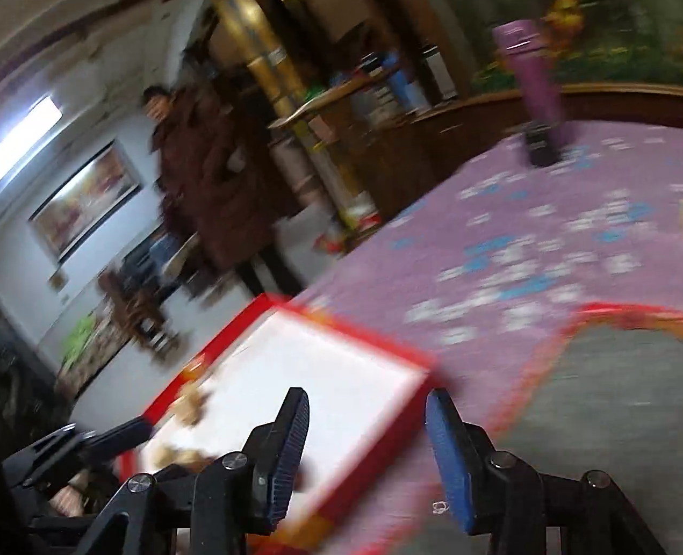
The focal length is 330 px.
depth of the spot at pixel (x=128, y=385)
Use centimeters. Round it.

Roughly 253 centimeters

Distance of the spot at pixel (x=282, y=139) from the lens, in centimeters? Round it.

Roughly 489 centimeters

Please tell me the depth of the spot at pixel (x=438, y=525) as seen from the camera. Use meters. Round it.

Roughly 0.13 meters

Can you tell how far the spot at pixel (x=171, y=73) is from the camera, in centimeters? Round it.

Roughly 351 centimeters

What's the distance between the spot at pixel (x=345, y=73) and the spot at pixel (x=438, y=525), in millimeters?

Roughly 2033 millimeters

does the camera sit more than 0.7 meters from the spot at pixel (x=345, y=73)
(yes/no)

Yes

